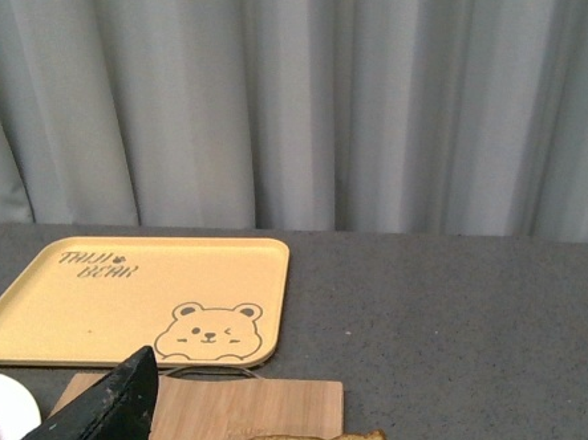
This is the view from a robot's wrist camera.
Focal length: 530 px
Seen from the camera, the spot at pixel x=380, y=36 lies further off than the spot at pixel x=279, y=412 by about 19.9 centimeters.
From where the picture was taken, the spot at pixel x=422, y=219 is about 74.2 centimeters away.
From the camera's viewpoint, the closer of the spot at pixel x=209, y=275 and the spot at pixel x=47, y=203 is the spot at pixel x=209, y=275.
The spot at pixel x=570, y=285 appears at a camera distance of 60.0 centimeters.
As far as I can tell, the spot at pixel x=469, y=73 is 65.2 centimeters from the camera.
